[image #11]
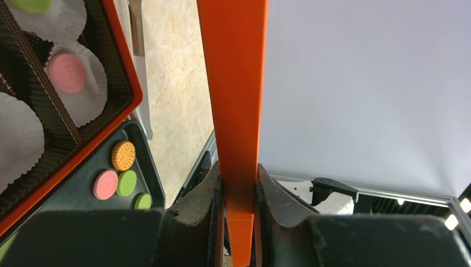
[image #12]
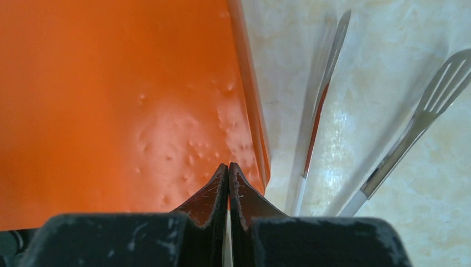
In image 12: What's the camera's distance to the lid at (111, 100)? 24.8 cm.
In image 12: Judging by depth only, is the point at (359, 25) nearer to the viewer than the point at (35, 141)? Yes.
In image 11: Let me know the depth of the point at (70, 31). 26.1 cm.
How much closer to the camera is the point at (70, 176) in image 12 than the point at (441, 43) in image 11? 39.0 cm.
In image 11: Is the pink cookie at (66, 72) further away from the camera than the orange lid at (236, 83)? Yes.
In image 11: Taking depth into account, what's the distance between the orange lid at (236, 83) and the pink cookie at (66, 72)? 28.0 cm.
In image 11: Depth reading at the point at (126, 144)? 38.8 cm.
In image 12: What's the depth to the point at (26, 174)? 26.6 cm.
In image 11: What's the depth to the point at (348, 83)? 77.7 cm.
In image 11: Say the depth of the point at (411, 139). 84.4 cm.
